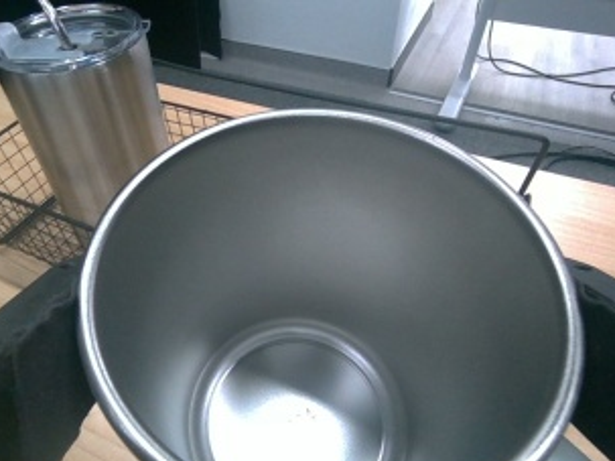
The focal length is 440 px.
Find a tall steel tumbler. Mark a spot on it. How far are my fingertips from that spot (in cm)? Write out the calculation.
Where the fingertips would meet: at (312, 269), depth ≈ 11.2 cm
Tall steel tumbler: at (76, 80), depth ≈ 23.7 cm
Ahead = object depth - fingertip depth = 23.7 - 11.2 = 12.5 cm
Right of the fingertips ≈ -11.7 cm
Down from the fingertips ≈ -9.4 cm
Distance = √(ahead² + right² + down²) = √(12.5² + (-11.7)² + (-9.4)²) = 19.5 cm
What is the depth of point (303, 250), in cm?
11.1
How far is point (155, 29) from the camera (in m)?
1.352
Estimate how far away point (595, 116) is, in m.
1.600
